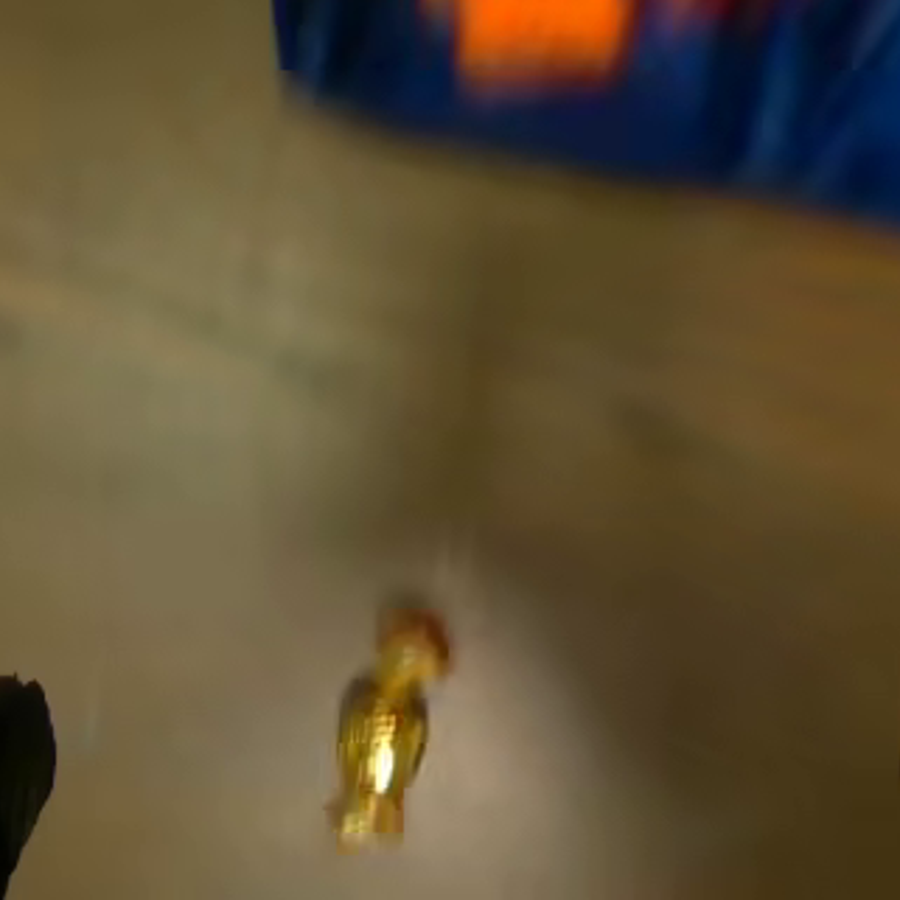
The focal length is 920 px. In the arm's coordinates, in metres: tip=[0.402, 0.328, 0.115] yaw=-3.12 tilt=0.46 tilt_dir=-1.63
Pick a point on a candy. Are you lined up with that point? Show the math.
Candy: at (382, 727)
Spot straight below the gripper: (475, 511)
Offset right in the picture ≈ -0.021 m
Offset up in the picture ≈ -0.051 m
Picture right, in the arm's axes = (cos(yaw), sin(yaw)) = (cos(-3.12), sin(-3.12)) = (-1.000, -0.022)
Picture up, in the arm's axes = (-sin(yaw), cos(yaw)) = (0.022, -1.000)
Move = offset right × picture right + offset up × picture up = -0.021 × (-1.000, -0.022) + (-0.051) × (0.022, -1.000) = (0.020, 0.051) m
Target = tip + move = (0.402, 0.328) + (0.020, 0.051) = (0.422, 0.379) m
Length of the move = √(0.020² + 0.051²) = 0.055 m
Lined up (within 0.02 m)? 0.055 ≥ 0.02, so no
